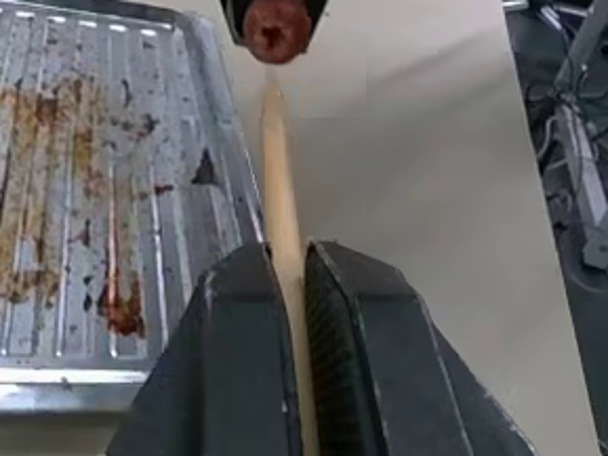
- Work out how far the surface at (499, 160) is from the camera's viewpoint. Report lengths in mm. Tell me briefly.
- 323 millimetres.
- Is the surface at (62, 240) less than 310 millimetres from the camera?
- Yes.
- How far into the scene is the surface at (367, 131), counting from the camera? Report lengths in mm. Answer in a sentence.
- It's 315 millimetres away.
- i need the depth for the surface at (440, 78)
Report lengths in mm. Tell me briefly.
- Roughly 377 millimetres.
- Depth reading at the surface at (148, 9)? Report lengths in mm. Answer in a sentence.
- It's roughly 355 millimetres from the lens.
